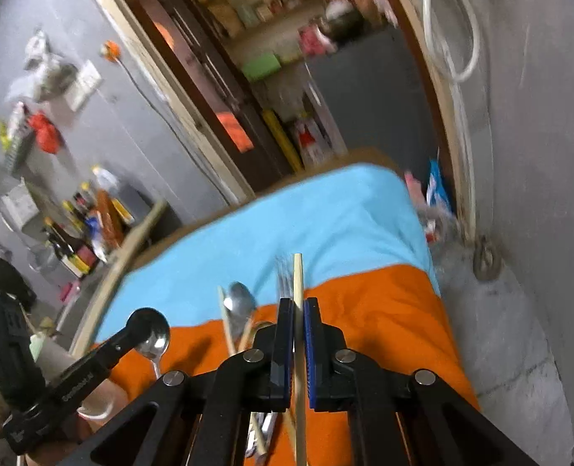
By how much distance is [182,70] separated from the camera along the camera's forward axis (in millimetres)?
636

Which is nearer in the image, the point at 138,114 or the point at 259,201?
the point at 259,201

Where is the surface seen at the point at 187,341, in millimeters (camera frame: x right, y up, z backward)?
(-112, -119, -253)

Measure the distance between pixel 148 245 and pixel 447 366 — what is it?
0.814 metres

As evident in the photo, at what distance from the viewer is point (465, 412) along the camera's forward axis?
0.044 m

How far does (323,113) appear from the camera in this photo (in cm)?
111.4

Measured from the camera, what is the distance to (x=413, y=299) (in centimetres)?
17.8

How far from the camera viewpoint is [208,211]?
32.58 inches

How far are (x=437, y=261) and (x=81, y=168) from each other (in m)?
1.441

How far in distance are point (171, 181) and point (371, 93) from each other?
32.24 inches

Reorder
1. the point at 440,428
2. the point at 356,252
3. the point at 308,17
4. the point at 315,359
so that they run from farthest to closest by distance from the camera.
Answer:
the point at 308,17
the point at 356,252
the point at 315,359
the point at 440,428

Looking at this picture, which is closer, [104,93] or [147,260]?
[147,260]

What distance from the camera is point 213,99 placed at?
1.312 m

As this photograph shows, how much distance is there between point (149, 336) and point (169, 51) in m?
0.805

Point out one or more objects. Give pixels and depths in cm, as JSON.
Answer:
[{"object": "wooden chopstick", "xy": [298, 277], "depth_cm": 13.2}]

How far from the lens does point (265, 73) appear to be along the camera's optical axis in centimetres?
152.1

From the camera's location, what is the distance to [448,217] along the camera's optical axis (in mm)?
906

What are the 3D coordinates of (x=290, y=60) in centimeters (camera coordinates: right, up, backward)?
(1.9, 122.2, -152.9)
